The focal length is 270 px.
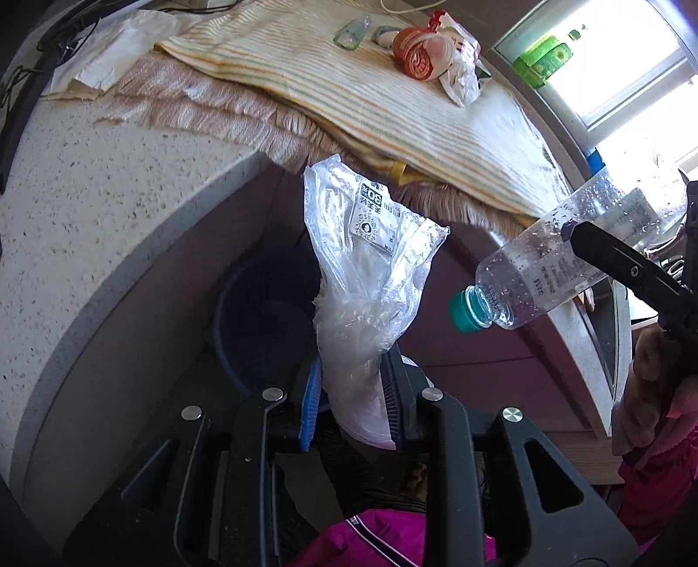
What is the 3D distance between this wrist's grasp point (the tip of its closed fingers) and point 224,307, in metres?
0.26

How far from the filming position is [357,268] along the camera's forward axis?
0.11 meters

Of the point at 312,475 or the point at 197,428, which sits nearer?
the point at 197,428

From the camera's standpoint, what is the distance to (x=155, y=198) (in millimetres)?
114

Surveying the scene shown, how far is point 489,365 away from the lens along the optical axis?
0.42 meters

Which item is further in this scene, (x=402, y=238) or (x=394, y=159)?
(x=394, y=159)

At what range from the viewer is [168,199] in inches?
4.62

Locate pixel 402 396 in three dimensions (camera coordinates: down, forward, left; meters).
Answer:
(0.035, 0.074, -0.015)

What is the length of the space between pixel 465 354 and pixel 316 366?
435 mm

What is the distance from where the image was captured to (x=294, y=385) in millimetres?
82

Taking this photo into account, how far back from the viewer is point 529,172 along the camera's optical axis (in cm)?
28.4

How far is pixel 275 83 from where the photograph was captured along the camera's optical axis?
15.4cm

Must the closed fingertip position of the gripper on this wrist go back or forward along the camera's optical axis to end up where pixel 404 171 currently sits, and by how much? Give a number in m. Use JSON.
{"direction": "forward", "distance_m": 0.074}

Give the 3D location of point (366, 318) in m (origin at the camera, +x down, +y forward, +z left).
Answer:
(0.015, 0.100, -0.006)

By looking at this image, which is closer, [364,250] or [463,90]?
[364,250]

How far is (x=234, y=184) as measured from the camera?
0.522 feet

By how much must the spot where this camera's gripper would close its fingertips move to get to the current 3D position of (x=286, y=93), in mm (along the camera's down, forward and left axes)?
(-168, 27, 46)

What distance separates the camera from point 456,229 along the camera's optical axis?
0.819 feet

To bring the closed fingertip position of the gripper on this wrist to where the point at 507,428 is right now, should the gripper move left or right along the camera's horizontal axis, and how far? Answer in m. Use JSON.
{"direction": "right", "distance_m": 0.043}

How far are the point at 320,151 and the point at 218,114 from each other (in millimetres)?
81

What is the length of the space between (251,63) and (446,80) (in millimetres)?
240

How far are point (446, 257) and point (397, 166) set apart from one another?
0.14m

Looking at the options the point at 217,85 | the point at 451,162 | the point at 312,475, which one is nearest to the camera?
the point at 217,85

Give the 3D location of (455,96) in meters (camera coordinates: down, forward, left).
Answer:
(-0.232, 0.267, -0.134)

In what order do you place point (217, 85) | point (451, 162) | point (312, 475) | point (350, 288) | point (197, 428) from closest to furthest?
point (197, 428) < point (350, 288) < point (217, 85) < point (451, 162) < point (312, 475)

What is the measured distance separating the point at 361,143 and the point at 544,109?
69.5 cm

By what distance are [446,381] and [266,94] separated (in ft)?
2.06
